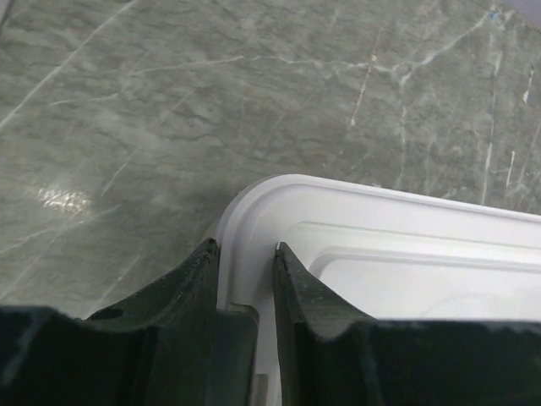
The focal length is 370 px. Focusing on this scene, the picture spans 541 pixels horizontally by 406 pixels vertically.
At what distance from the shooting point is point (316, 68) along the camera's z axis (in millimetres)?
331

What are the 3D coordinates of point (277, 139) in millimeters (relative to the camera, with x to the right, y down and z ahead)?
(6, -55, 316)

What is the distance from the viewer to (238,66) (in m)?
0.302

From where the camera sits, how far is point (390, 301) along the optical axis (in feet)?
0.549

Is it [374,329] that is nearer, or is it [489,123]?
[374,329]

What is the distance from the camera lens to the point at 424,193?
38.2 centimetres

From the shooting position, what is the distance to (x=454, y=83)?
40.0 cm

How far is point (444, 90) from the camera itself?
1.292ft

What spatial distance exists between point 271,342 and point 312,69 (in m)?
0.258

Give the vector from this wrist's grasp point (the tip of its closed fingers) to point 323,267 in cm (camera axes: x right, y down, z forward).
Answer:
(3.1, 0.9, 0.5)

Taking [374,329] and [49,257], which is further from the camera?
[49,257]

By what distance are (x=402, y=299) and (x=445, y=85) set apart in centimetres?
31.0

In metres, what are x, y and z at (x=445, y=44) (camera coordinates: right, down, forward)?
(0.187, -0.170, 0.394)

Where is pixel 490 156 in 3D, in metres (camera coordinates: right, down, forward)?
(0.253, -0.054, 0.422)

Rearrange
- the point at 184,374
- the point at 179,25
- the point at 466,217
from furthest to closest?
1. the point at 179,25
2. the point at 466,217
3. the point at 184,374

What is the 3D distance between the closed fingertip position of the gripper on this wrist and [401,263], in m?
0.073

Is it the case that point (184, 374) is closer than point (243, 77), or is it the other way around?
point (184, 374)

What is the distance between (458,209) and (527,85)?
14.79 inches

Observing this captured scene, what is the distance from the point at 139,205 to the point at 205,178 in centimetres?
5.5

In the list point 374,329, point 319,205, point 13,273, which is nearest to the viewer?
point 374,329

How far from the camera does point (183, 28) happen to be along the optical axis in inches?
11.18

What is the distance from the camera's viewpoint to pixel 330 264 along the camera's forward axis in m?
0.155

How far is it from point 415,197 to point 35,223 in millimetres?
240

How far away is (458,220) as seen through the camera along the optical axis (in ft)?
0.600

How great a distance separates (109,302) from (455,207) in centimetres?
23.5

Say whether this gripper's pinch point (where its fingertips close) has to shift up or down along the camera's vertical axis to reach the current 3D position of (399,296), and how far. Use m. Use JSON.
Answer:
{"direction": "down", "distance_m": 0.025}

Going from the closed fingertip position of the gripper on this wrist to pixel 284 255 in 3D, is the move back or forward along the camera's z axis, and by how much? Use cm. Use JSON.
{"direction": "back", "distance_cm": 2.5}
